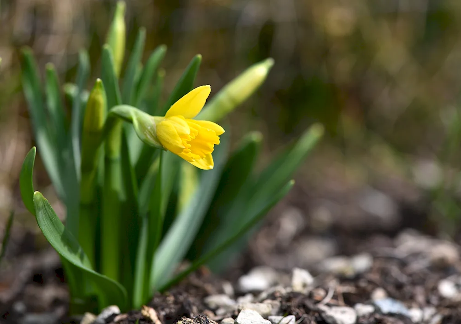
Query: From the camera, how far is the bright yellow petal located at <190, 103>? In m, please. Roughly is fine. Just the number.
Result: 0.33
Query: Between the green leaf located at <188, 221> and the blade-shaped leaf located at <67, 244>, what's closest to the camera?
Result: blade-shaped leaf
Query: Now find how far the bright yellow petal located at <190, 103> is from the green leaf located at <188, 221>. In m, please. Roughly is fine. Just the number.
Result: 0.13
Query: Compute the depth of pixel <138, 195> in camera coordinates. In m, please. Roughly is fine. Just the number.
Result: 0.38
